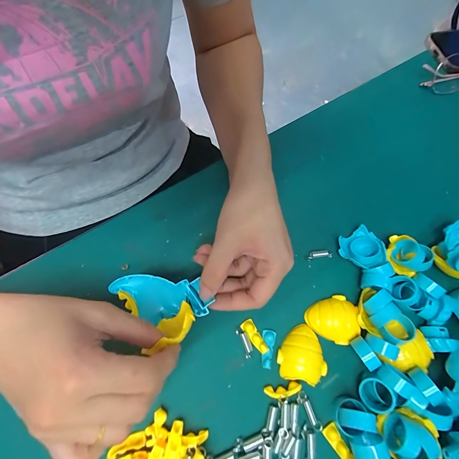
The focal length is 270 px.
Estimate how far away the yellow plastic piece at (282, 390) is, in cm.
21.4
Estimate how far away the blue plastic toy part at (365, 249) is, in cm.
25.7
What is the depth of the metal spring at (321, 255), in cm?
25.9
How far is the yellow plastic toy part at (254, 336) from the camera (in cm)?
22.8
